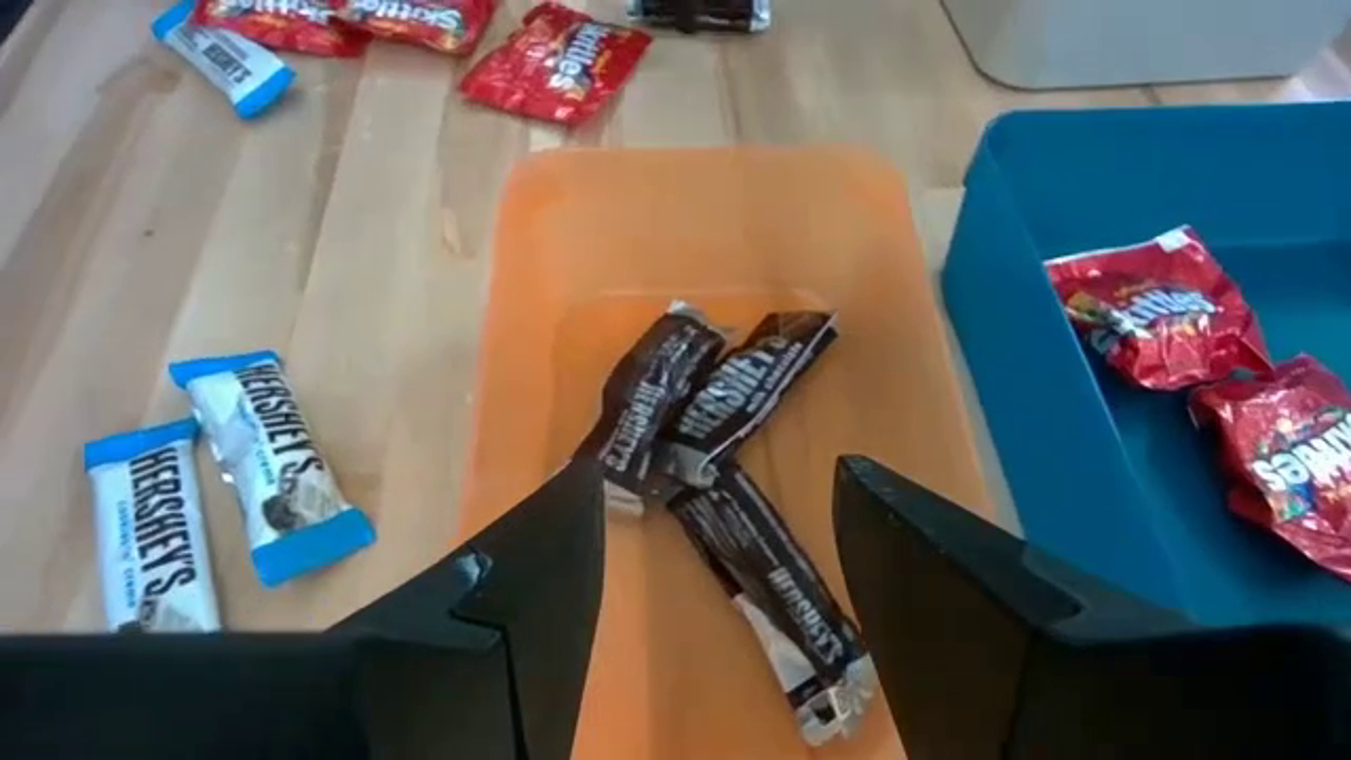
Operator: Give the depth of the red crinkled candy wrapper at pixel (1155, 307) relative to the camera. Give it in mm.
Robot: Looks like 250 millimetres.
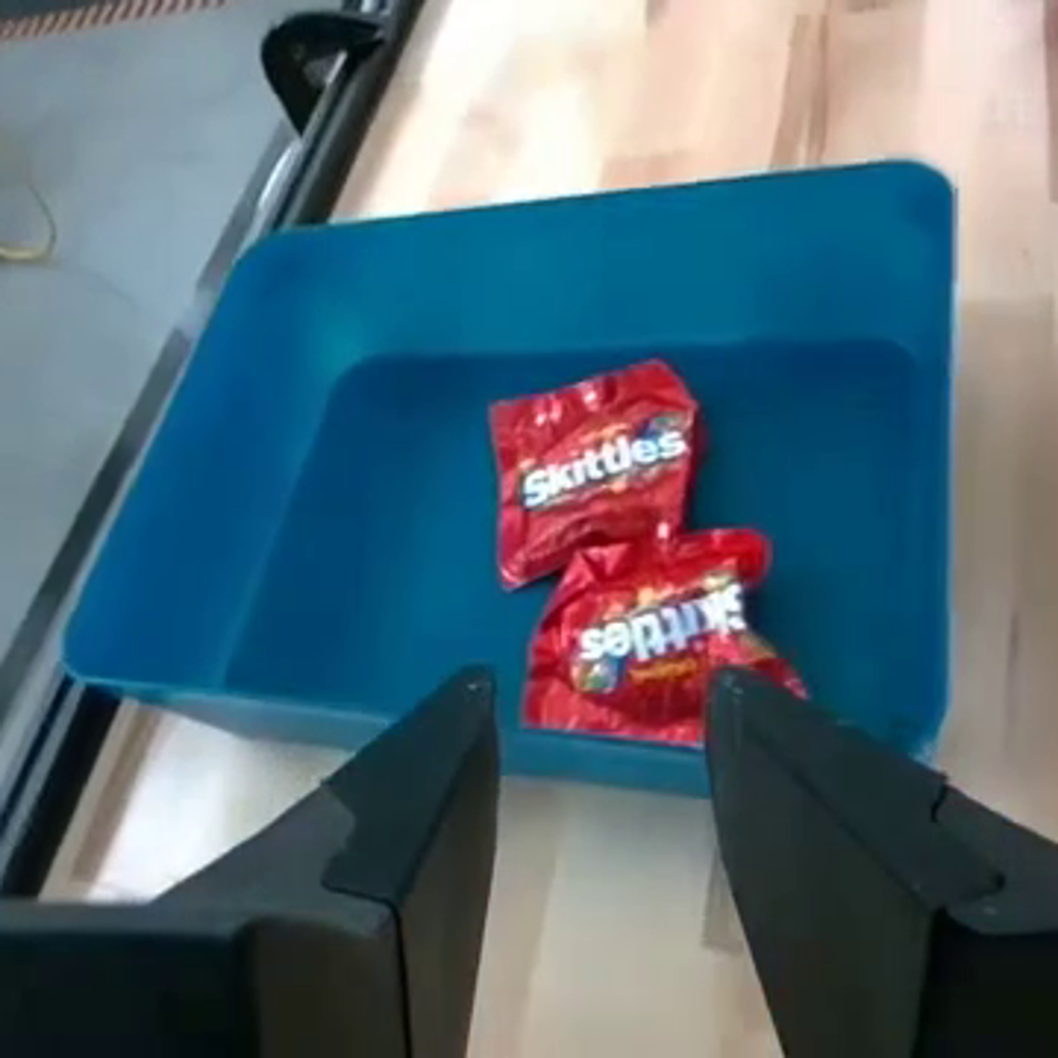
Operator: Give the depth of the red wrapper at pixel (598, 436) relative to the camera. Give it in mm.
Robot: Looks like 331 millimetres.
